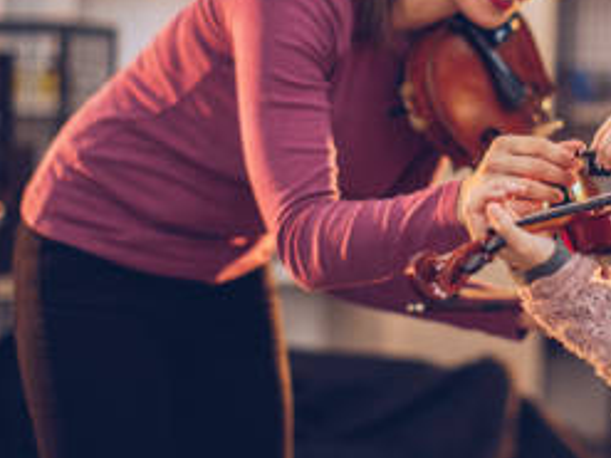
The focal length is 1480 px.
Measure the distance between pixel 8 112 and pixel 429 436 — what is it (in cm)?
102

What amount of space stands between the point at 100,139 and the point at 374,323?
2.30m

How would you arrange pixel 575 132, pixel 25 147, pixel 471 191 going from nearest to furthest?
pixel 471 191 → pixel 25 147 → pixel 575 132

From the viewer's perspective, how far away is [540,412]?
9.51ft

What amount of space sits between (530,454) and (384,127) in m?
1.34

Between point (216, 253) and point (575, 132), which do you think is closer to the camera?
point (216, 253)

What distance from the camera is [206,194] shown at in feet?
5.16

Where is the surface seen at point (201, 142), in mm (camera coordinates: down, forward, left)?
(-90, 1558, 107)

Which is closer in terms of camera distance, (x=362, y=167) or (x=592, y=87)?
(x=362, y=167)

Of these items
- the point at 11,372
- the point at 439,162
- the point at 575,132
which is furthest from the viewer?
the point at 575,132

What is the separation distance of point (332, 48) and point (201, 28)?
14 centimetres

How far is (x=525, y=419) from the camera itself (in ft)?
9.46

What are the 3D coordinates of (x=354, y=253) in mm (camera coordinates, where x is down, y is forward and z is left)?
(22, 1310, -44)

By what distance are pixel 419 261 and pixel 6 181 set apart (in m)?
1.71

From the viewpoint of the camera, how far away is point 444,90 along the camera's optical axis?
157cm

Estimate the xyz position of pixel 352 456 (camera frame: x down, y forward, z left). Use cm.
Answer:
(42, 276, -9)

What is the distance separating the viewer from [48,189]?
5.28 ft

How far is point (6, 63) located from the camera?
2.82 metres

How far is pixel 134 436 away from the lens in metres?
1.53

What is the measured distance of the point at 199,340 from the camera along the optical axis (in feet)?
5.27

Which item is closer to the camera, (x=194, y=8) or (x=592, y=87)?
(x=194, y=8)

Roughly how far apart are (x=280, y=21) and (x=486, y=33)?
1.12 feet

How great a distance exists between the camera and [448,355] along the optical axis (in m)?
3.69
